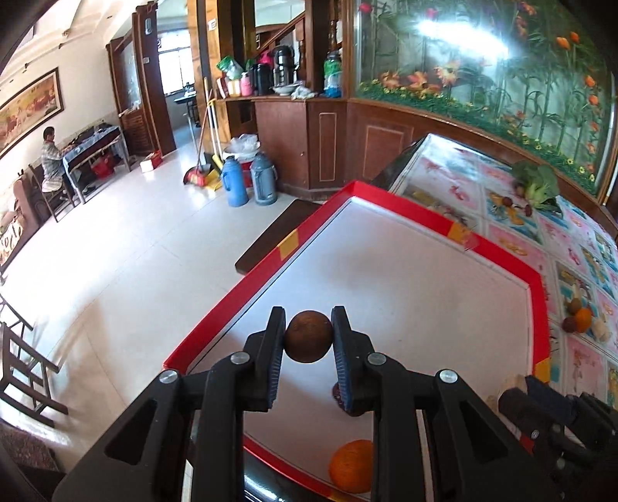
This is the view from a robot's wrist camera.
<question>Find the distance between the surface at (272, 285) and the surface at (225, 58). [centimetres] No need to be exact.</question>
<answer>184 cm.</answer>
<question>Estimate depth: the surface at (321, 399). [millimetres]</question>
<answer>129 mm.</answer>
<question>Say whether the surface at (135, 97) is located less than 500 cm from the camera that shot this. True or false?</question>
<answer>True.</answer>
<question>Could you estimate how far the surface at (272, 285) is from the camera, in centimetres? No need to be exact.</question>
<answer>19 cm.</answer>
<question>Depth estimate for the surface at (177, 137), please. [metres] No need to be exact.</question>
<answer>3.21 m.</answer>
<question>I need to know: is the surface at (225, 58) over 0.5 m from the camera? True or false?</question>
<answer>True.</answer>
